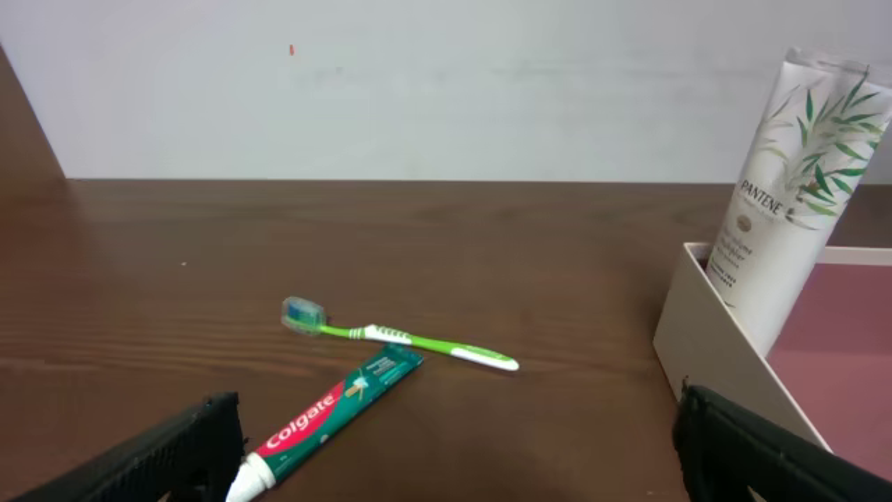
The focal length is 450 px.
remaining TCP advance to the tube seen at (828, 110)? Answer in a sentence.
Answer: The gripper's remaining advance to be level with the tube seen at (828, 110) is 5.7 inches.
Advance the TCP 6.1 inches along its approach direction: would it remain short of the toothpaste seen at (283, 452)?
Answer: no
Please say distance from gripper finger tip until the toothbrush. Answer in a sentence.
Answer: The separation between the fingertips and the toothbrush measures 11.3 inches.
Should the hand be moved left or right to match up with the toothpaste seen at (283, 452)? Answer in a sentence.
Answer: In this image, the toothpaste seen at (283, 452) sits on the gripper's left.
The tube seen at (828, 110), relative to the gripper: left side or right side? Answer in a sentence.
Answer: Relative to the gripper, the tube seen at (828, 110) is on the right.
